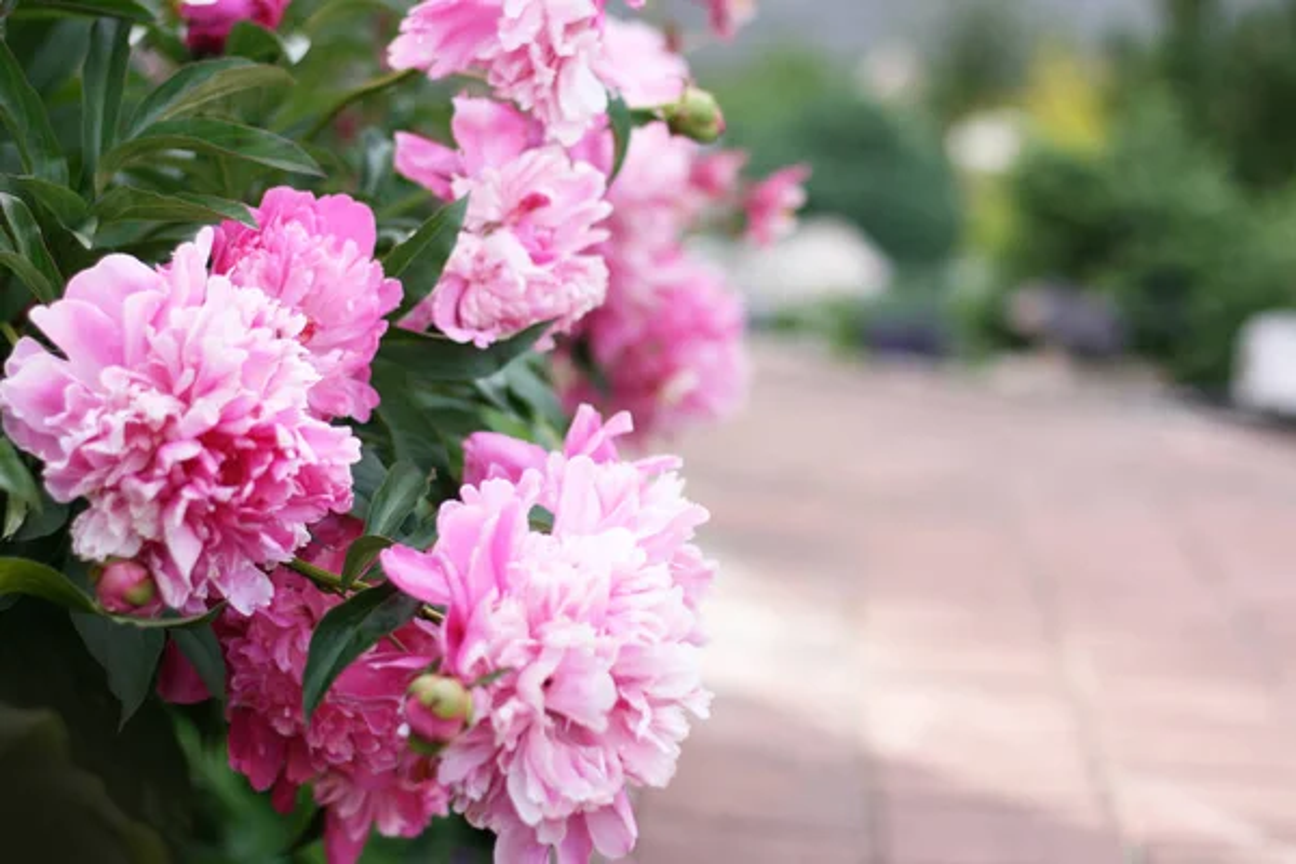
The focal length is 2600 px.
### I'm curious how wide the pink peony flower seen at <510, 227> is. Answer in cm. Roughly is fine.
12

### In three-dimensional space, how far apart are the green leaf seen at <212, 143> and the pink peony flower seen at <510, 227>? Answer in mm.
153

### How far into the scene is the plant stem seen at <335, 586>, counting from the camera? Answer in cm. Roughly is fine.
121

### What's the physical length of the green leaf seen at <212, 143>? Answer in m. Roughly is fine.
0.10

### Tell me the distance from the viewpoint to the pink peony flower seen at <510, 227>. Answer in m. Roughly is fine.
1.31

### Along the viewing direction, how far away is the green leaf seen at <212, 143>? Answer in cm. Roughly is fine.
127

